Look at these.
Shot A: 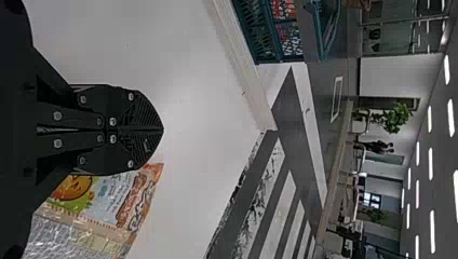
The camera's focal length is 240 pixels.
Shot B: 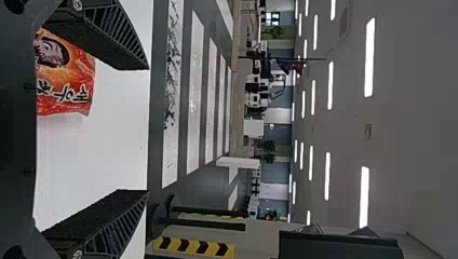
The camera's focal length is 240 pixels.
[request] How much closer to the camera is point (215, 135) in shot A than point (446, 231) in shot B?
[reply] 1.64 m
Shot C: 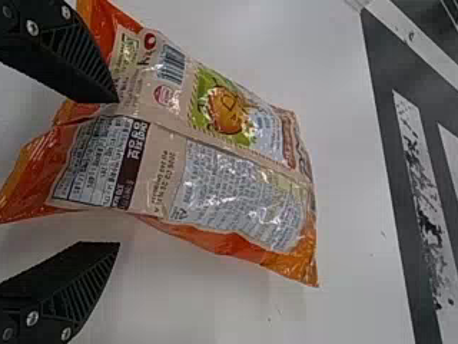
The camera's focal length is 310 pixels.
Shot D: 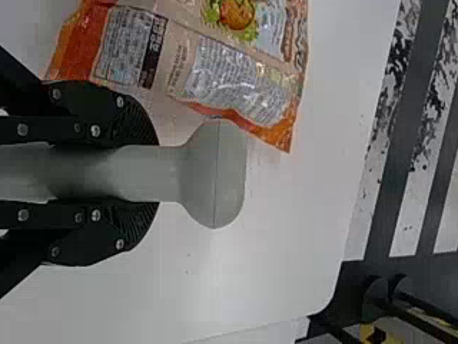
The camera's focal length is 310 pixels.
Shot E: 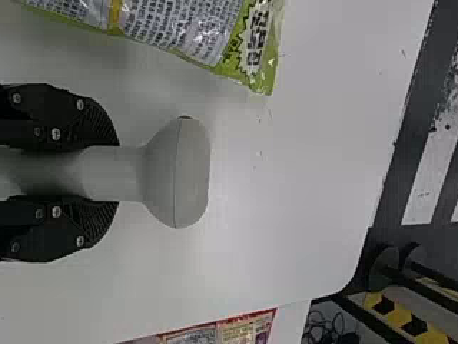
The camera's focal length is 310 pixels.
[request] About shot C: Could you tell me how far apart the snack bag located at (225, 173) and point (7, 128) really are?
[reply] 0.14 m
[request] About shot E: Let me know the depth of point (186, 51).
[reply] 0.20 m
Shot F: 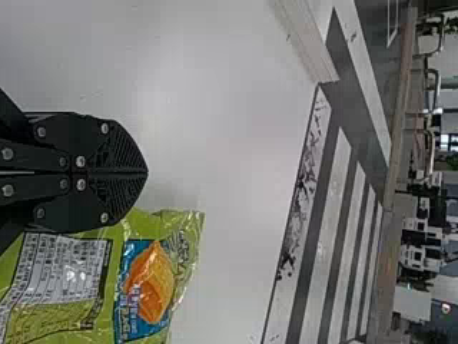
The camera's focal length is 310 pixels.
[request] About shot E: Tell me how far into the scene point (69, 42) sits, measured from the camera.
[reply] 0.19 m
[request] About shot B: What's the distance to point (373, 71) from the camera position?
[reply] 3.73 m
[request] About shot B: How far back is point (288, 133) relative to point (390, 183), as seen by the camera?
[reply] 9.33 m
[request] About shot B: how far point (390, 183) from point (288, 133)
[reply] 9.39 m
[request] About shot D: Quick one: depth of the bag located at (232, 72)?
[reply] 0.26 m
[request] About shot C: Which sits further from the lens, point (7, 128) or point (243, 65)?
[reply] point (243, 65)
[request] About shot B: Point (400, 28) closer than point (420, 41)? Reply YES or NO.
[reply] NO
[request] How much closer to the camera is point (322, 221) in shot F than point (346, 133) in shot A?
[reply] 4.22 m
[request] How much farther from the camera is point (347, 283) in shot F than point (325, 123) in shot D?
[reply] 3.49 m
